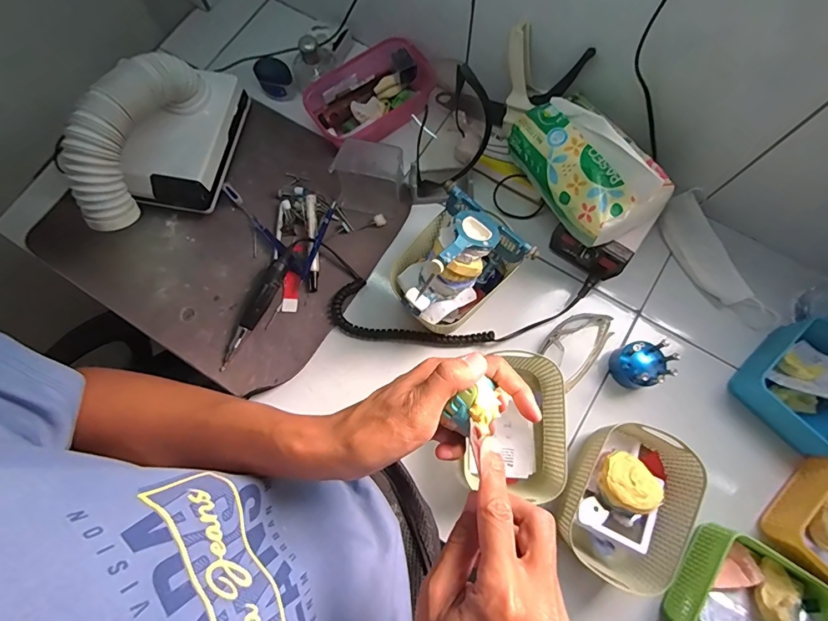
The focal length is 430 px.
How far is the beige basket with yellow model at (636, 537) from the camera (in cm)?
51.6
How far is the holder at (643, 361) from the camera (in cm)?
57.3
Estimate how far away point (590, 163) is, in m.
0.509
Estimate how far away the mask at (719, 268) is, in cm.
60.7
